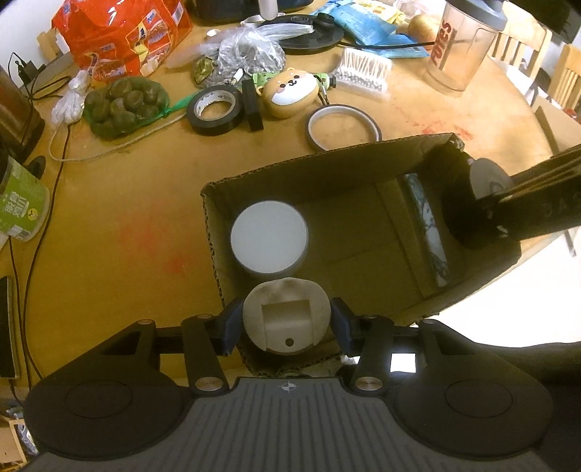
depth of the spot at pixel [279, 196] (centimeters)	21.6
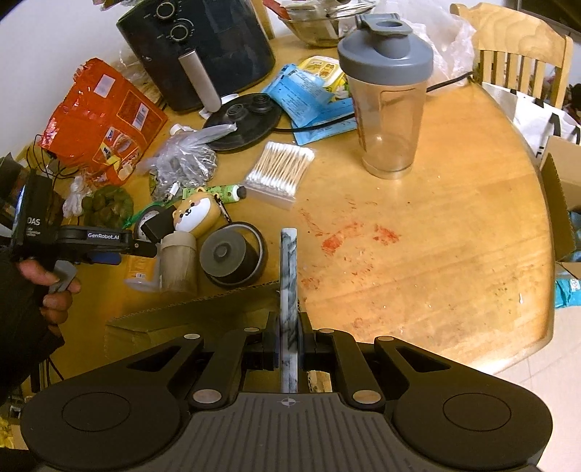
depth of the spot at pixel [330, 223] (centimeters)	31.9
